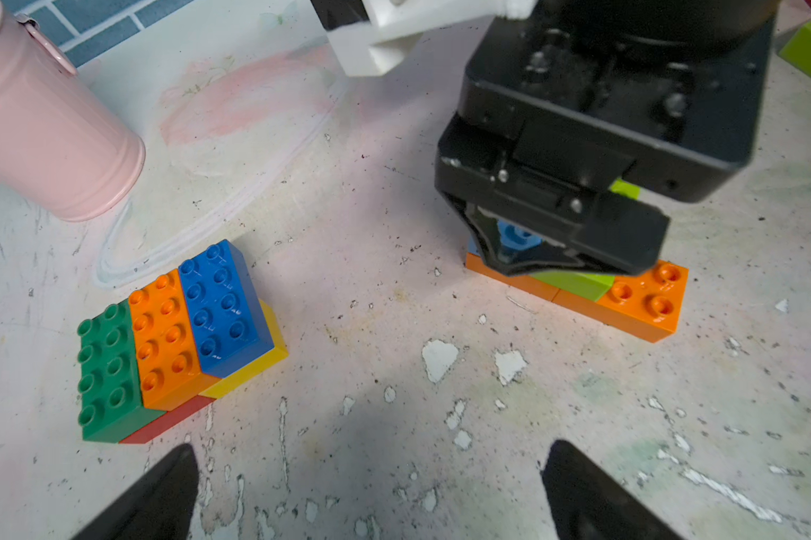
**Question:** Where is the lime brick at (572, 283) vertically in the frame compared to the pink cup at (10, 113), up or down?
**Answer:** Down

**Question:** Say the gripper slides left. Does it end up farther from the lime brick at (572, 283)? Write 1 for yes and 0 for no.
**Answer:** 1

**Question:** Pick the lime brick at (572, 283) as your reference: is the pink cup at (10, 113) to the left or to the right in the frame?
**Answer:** Left

